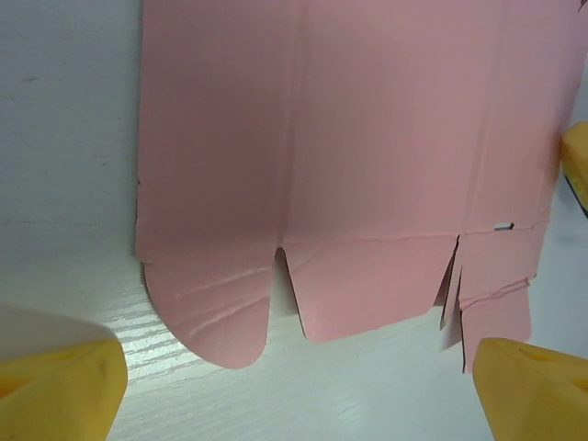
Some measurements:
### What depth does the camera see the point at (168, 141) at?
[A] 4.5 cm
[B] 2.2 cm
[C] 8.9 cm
[C]

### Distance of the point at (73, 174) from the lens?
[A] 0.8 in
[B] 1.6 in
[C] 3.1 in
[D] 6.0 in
[C]

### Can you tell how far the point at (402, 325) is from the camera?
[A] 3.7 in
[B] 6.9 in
[B]

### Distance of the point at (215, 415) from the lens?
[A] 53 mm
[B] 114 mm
[B]

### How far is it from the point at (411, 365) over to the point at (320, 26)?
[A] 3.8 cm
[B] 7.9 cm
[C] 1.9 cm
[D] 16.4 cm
[D]

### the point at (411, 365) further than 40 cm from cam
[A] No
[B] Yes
[A]

